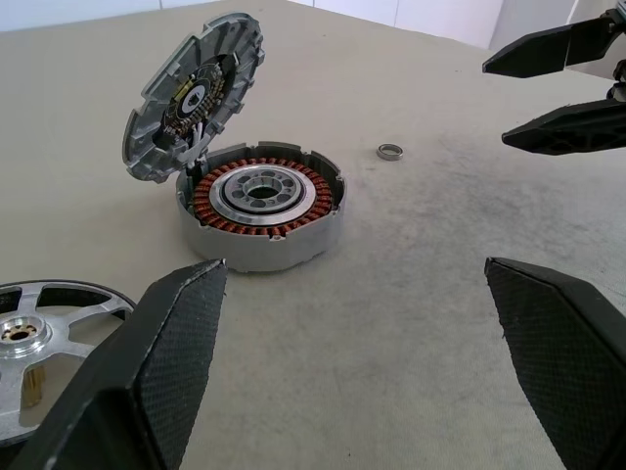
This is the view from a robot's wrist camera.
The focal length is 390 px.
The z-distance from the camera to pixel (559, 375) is 7 centimetres.
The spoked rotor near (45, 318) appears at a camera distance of 12 centimetres.
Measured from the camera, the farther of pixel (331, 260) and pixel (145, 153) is pixel (331, 260).
